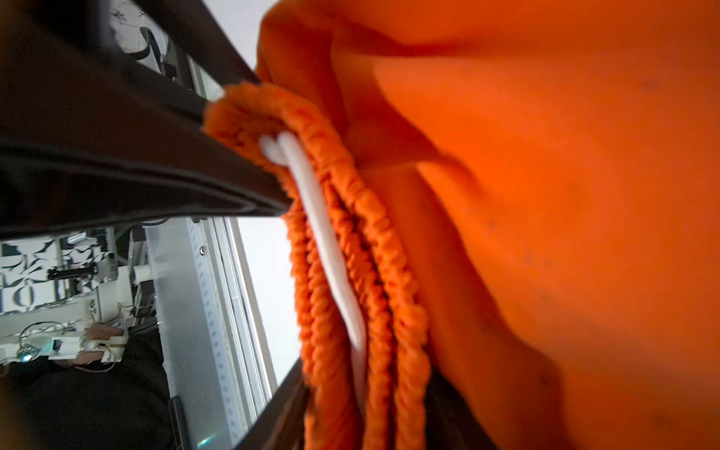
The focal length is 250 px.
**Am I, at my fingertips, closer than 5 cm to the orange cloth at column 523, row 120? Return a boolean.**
False

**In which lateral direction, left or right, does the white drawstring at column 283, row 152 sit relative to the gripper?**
Left.

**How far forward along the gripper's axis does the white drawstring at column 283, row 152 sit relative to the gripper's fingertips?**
1.4 cm.

